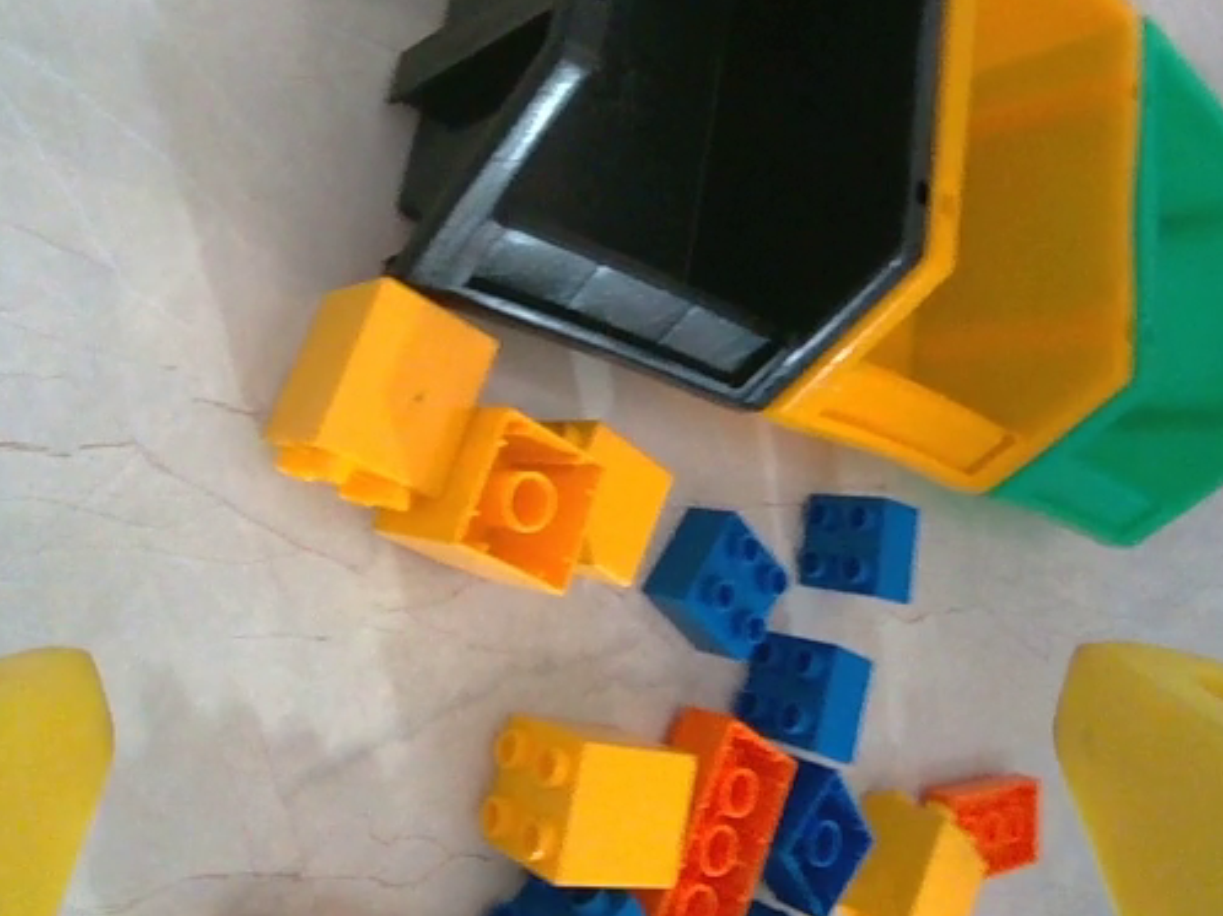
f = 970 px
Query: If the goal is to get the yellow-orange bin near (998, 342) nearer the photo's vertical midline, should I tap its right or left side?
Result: right
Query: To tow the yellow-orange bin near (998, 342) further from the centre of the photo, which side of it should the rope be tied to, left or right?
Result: right
